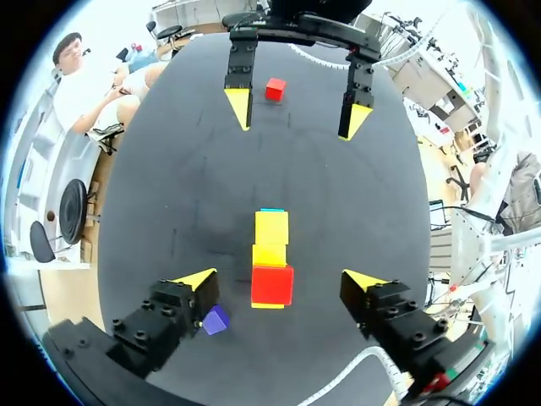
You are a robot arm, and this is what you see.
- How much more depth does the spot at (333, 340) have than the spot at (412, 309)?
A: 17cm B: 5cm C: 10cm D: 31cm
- A
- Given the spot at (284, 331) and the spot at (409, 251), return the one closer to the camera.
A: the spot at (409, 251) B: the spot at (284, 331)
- B
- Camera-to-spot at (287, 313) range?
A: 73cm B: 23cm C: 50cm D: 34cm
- B
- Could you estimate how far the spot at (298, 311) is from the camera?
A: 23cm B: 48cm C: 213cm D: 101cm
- A
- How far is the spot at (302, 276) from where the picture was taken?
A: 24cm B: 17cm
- A
